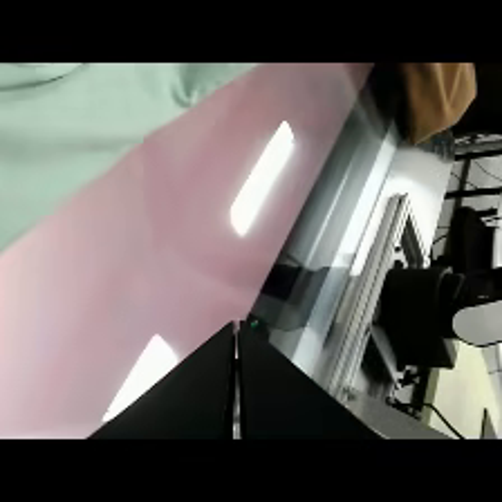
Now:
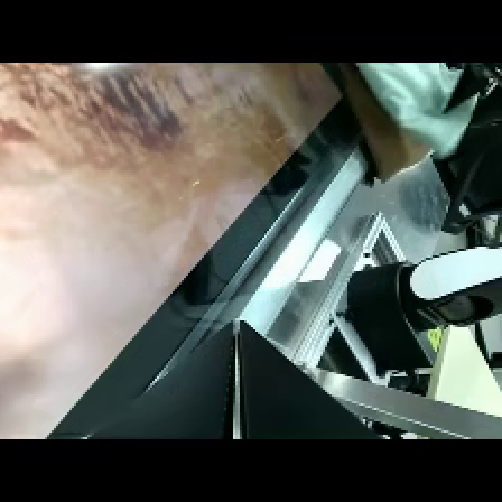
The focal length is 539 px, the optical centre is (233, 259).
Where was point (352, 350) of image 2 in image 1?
[381, 353]
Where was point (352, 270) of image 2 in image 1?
[386, 269]
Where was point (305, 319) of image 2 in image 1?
[344, 331]
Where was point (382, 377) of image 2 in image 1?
[401, 371]
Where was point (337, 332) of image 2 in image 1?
[370, 339]
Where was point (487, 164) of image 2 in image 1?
[480, 85]
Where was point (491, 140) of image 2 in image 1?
out of view
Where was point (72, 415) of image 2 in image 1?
out of view
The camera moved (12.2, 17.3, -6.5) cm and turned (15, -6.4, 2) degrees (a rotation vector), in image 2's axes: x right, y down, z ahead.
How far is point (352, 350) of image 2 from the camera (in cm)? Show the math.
In image 1: (381, 353)
Lens distortion: small
Without the rotation = (381, 353) rotated by (-15, 6.4, -2) degrees = (471, 509)
Disparity in y = 509 - 350 = 159 px
Pixels from centre = 509 - 259 = 250 px
Depth = (focal length * move down - pixels from centre * move ahead) / disparity = (539 * 17.3 - 250 * (-6.5)) / 159 = (9324.7 - (-1625)) / 159 = 10949.7 / 159 = 68.9 cm
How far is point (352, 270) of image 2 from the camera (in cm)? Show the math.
In image 1: (386, 269)
Lens distortion: small
Without the rotation = (386, 269) rotated by (-15, 6.4, -2) degrees = (464, 411)
Disparity in y = 411 - 270 = 141 px
Pixels from centre = 411 - 259 = 152 px
Depth = (focal length * move down - pixels from centre * move ahead) / disparity = (539 * 17.3 - 152 * (-6.5)) / 141 = (9324.7 - (-988)) / 141 = 10312.7 / 141 = 73.1 cm
